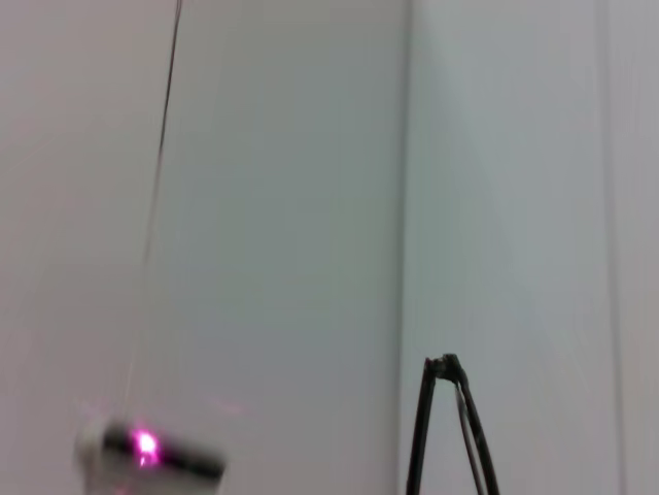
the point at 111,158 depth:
30.3 inches.
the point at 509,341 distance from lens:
27.5 inches.
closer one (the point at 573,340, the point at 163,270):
The point at 573,340.
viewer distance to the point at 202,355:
30.8 inches.
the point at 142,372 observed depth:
29.6 inches.
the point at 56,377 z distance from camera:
28.3 inches.
